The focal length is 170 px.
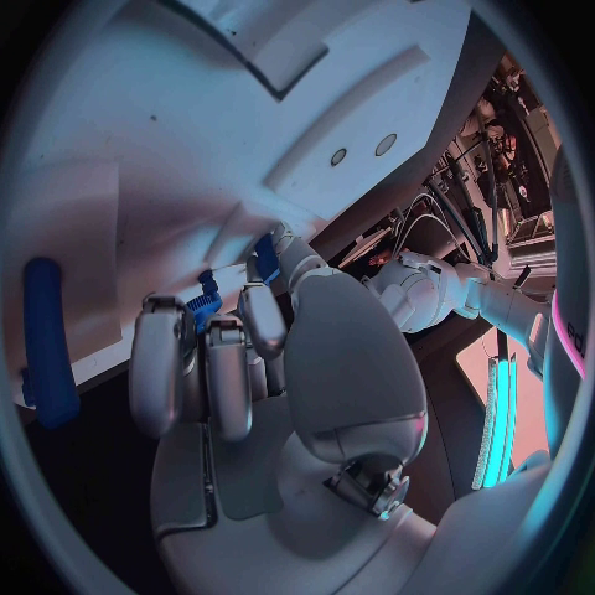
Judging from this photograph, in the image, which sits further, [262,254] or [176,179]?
[262,254]

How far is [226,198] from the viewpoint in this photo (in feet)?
0.264

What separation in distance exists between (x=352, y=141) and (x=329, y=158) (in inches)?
0.70

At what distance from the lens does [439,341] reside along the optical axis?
6.456ft

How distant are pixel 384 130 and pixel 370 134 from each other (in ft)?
0.053

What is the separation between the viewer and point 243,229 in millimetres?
106

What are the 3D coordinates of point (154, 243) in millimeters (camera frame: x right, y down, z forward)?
(-71, -22, 67)

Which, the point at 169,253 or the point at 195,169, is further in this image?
the point at 169,253

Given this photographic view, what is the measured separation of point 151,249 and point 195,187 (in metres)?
0.037

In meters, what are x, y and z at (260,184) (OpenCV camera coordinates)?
(-0.019, -0.053, 0.087)

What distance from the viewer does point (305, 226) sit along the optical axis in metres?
0.174

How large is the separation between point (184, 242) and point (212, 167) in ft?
0.141

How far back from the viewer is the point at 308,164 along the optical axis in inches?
3.25

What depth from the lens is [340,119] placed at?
0.064 metres

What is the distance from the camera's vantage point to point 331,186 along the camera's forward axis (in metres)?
0.120

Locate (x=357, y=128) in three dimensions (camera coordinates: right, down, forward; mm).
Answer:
(37, -77, 72)

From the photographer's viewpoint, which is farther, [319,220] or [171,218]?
[319,220]

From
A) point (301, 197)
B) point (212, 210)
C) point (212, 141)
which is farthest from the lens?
point (301, 197)

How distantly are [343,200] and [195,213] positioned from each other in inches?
5.56

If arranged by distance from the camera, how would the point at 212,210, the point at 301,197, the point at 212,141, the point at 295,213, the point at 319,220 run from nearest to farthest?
the point at 212,141, the point at 212,210, the point at 301,197, the point at 295,213, the point at 319,220

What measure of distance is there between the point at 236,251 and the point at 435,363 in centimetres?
268.2

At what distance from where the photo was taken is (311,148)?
0.074 meters

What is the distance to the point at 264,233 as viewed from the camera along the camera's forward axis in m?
0.128
